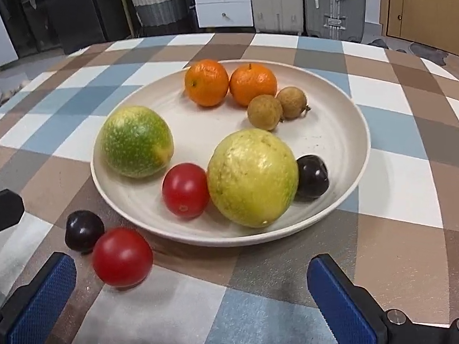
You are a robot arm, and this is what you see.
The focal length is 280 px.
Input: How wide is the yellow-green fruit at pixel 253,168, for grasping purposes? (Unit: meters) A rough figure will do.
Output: around 0.05 m
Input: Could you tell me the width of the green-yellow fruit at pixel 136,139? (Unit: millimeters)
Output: around 52 mm
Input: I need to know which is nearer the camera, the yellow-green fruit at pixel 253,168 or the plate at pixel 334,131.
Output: the yellow-green fruit
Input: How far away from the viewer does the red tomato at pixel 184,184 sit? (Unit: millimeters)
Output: around 169 mm
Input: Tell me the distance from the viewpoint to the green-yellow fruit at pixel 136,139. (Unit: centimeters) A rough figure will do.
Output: around 19 cm
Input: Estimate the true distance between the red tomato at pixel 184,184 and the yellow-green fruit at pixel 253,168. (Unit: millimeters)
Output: around 46 mm
